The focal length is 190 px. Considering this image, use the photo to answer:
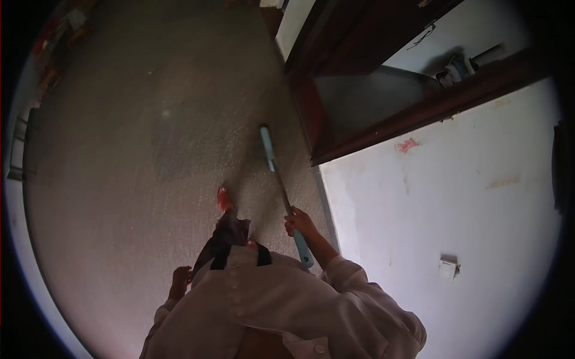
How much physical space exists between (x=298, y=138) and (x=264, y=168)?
1.181 ft

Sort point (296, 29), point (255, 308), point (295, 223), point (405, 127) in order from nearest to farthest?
point (255, 308), point (295, 223), point (405, 127), point (296, 29)

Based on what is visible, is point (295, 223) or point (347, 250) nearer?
point (295, 223)

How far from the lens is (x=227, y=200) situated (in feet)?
4.05

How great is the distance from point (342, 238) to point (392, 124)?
3.086 feet

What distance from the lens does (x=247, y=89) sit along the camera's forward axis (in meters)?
1.45

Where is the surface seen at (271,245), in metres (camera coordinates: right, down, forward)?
(-0.110, 0.565, 1.280)

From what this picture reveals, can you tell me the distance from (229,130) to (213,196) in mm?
503

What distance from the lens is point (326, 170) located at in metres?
1.29

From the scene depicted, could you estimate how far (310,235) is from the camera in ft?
1.64

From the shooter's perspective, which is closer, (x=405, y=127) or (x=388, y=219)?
(x=405, y=127)

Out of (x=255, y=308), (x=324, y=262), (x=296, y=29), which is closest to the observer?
(x=255, y=308)

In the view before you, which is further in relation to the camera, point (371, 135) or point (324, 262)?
point (371, 135)

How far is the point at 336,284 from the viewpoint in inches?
15.59

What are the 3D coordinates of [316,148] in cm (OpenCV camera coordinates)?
(23.3, -15.2, 140.5)

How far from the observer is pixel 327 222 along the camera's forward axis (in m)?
1.40

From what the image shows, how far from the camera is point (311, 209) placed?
140.1cm

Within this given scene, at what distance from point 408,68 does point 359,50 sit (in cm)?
92.7

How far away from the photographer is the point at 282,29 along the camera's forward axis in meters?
1.29

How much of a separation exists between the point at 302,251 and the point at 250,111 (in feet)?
3.94

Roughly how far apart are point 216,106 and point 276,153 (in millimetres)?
624

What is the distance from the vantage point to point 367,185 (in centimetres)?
89.7

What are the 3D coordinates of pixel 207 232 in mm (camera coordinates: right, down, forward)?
(-559, 458, 1178)
